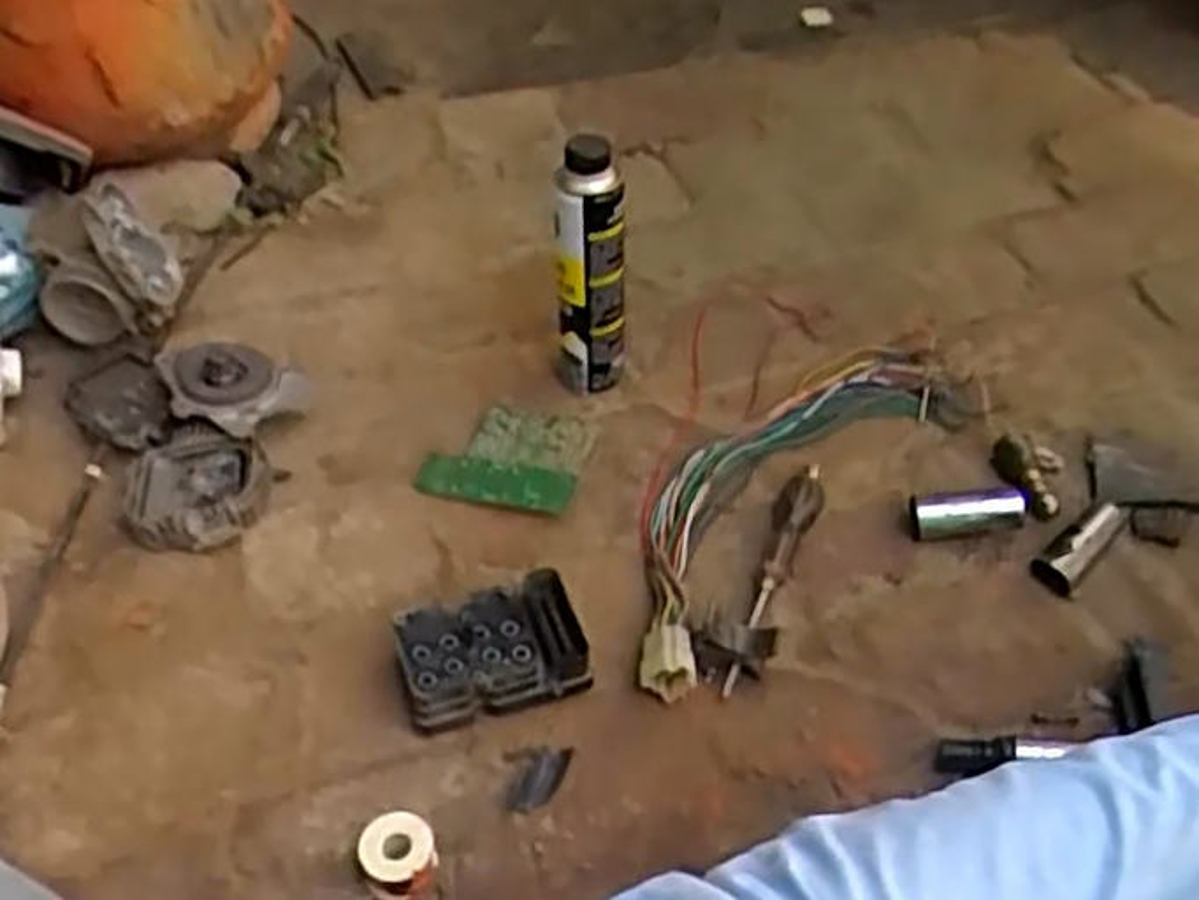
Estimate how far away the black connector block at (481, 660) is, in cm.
83.5
